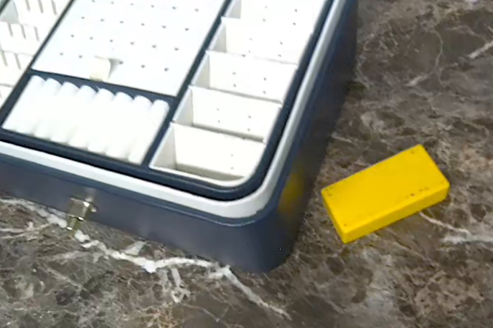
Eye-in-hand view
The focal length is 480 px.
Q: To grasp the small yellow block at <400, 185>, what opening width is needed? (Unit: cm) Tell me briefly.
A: The small yellow block at <400, 185> is roughly 3.0 cm across.
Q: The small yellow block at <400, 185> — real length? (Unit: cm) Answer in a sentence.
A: The true length of the small yellow block at <400, 185>, not its pixel size, is 6.0 cm.
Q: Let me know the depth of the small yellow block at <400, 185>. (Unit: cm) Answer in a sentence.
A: The small yellow block at <400, 185> sits 25.5 cm from the camera.
